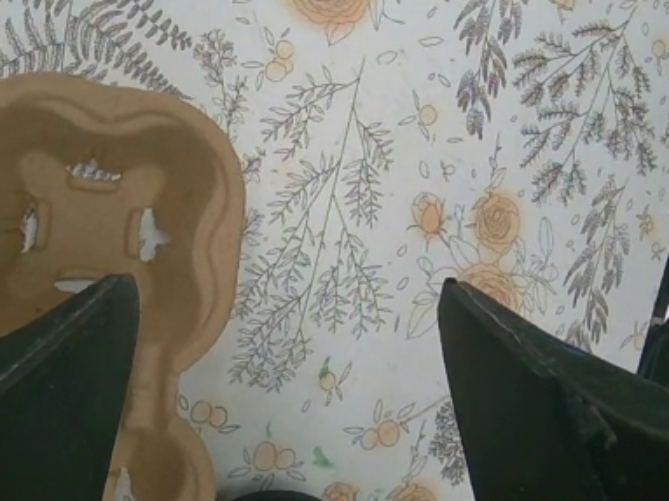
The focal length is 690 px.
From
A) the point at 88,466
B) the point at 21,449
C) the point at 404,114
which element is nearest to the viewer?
the point at 21,449

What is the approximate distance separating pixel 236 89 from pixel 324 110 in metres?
0.04

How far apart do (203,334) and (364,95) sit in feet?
0.44

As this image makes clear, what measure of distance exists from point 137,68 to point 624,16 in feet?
0.84

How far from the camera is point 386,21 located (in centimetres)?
31.1

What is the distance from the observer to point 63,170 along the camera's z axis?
26.2cm

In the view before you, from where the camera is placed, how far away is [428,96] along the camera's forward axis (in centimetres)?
32.3

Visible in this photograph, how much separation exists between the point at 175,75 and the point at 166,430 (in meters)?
0.14

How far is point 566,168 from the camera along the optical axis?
35.8 cm

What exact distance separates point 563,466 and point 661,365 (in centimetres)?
34.8

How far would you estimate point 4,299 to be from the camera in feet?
0.82

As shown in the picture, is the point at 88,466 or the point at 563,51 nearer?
the point at 88,466

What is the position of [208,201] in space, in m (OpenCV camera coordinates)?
(-0.046, -0.018, 0.247)

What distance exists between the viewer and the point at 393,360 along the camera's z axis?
12.93 inches

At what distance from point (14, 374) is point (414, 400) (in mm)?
264

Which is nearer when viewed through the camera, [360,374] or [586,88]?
[360,374]

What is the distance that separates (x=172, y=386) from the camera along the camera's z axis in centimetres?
24.7

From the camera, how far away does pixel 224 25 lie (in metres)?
0.28

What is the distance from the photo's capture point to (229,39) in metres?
0.28

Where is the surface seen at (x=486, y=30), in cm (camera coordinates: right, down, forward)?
(7.4, -10.7, 33.2)

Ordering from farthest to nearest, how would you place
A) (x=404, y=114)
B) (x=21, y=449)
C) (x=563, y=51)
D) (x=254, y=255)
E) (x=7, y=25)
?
1. (x=563, y=51)
2. (x=404, y=114)
3. (x=254, y=255)
4. (x=7, y=25)
5. (x=21, y=449)

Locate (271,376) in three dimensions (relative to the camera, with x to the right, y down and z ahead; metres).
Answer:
(-0.028, 0.055, 0.305)

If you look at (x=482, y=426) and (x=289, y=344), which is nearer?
(x=482, y=426)
